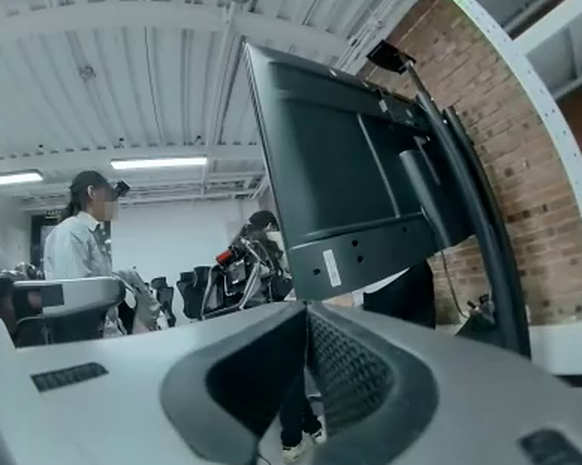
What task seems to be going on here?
No clear task; people standing around equipment
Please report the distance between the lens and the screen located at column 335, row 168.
48.0 cm
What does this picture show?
A wide-angle view of an indoor room with a white ribbed ceiling and a brick wall, where a person in a cap stands at the left and the back of a large dark monitor on a stand fills the right.
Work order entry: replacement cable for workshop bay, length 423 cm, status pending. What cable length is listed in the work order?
The listed cable length is 423 cm.
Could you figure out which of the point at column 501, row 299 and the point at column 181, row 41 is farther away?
the point at column 181, row 41
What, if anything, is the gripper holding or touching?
The gripper doesn't appear to be holding anything.
